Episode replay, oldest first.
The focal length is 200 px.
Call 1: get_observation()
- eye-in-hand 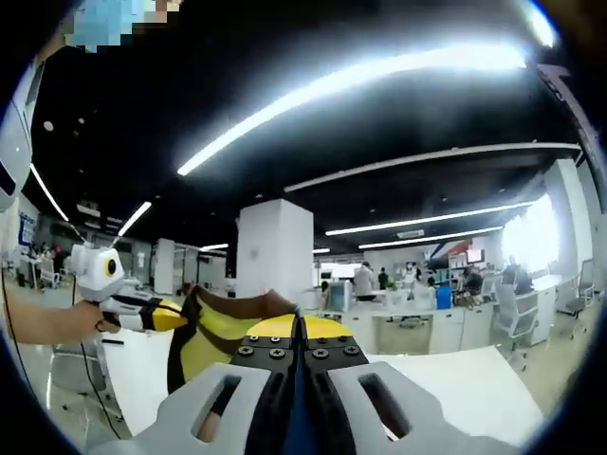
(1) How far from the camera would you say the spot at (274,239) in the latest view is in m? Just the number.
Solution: 3.26
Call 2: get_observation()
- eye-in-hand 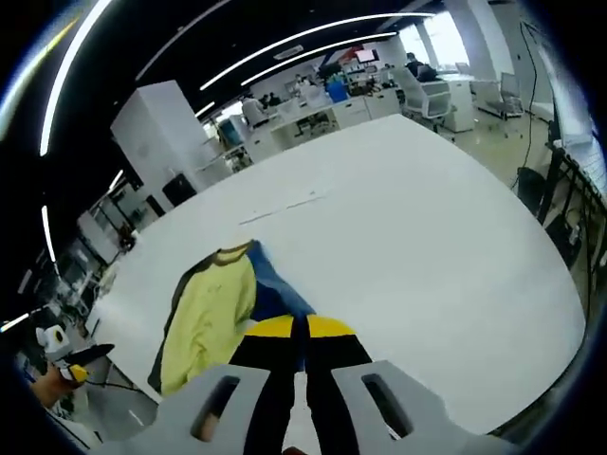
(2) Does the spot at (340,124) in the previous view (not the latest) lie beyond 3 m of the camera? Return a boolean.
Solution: false
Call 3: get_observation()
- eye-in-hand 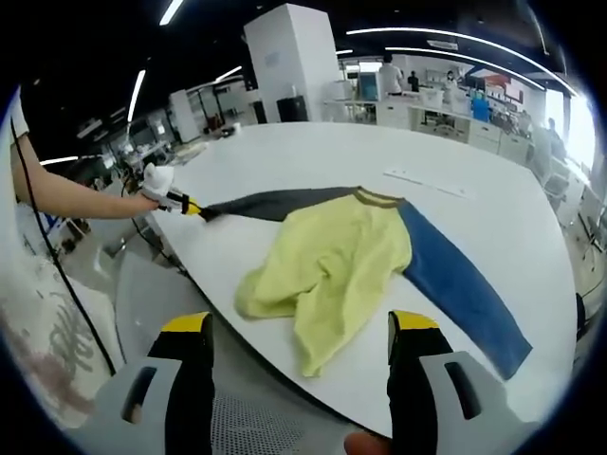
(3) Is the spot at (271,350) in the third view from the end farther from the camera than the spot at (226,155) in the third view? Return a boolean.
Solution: false
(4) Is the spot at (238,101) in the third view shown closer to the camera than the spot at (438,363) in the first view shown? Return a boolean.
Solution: false
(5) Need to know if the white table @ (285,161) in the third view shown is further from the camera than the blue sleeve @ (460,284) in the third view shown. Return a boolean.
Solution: true
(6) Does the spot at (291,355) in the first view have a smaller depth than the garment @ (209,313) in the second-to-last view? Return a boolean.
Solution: true
